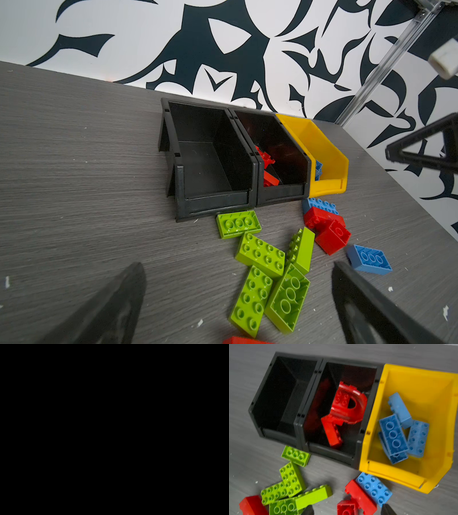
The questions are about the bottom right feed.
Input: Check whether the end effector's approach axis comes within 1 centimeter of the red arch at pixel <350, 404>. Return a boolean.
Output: False
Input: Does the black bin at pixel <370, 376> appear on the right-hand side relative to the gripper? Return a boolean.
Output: True
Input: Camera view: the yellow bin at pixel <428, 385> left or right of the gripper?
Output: I'd say right.
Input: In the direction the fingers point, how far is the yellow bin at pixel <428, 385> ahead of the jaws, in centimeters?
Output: Approx. 17 centimeters.
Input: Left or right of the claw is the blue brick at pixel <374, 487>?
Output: Pretty sure it's right.
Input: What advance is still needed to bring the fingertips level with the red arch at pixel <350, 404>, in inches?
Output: Something like 9 inches.
